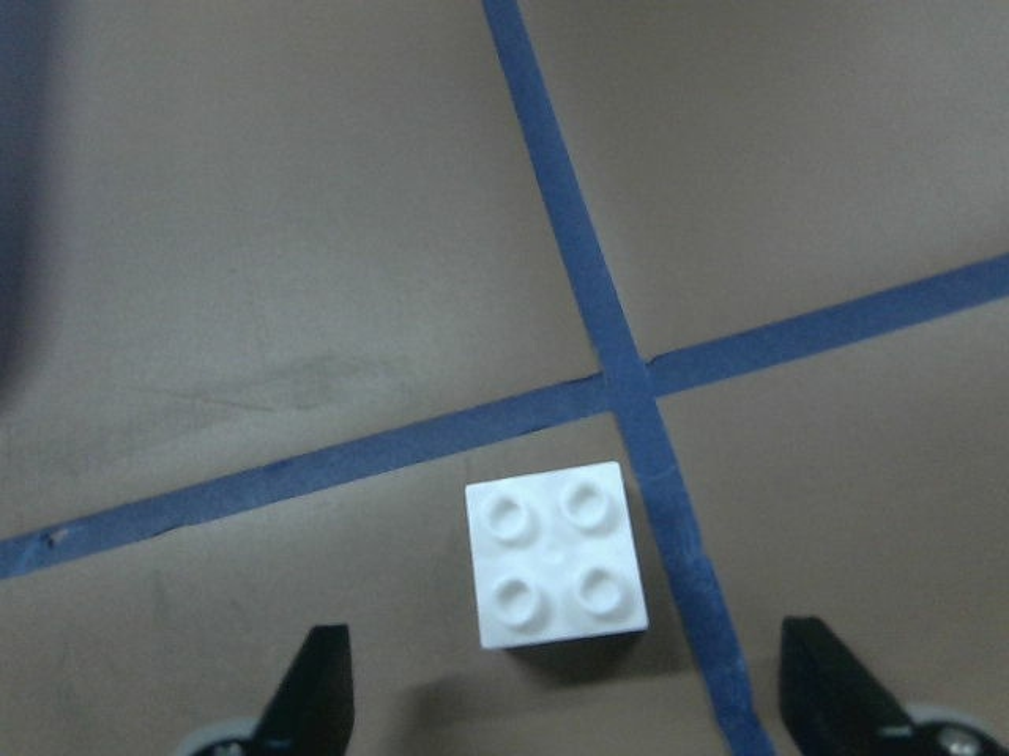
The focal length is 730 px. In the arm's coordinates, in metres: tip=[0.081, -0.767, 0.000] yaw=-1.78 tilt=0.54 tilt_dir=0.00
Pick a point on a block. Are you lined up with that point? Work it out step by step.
Block: at (552, 544)
Going straight down, the gripper lands at: (561, 641)
Gap right in the image ≈ 0.002 m
Gap up in the image ≈ 0.016 m
Image right, in the arm's axes = (cos(yaw), sin(yaw)) = (cos(-1.78), sin(-1.78)) = (-0.208, -0.978)
Image up, in the arm's axes = (-sin(yaw), cos(yaw)) = (0.978, -0.208)
Move = gap right × image right + gap up × image up = 0.002 × (-0.208, -0.978) + 0.016 × (0.978, -0.208) = (0.015, -0.005) m
New position = tip + move = (0.081, -0.767) + (0.015, -0.005) = (0.096, -0.772) m
Length of the move = √(0.015² + (-0.005)²) = 0.016 m
Lined up (within 0.02 m)? 0.016 < 0.02, so yes
